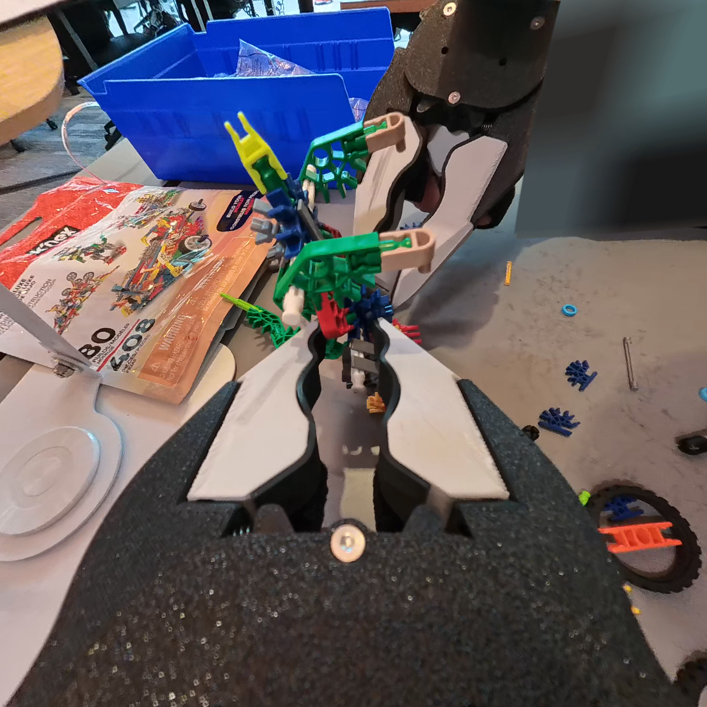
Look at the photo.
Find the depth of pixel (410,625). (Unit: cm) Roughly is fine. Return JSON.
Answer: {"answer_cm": 4}
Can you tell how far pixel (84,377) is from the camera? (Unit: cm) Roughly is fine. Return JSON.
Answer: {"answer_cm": 22}
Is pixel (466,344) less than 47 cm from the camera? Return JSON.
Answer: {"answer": true}
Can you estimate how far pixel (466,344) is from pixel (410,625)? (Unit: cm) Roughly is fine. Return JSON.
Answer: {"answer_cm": 20}
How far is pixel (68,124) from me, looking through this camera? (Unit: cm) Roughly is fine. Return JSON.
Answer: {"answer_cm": 253}
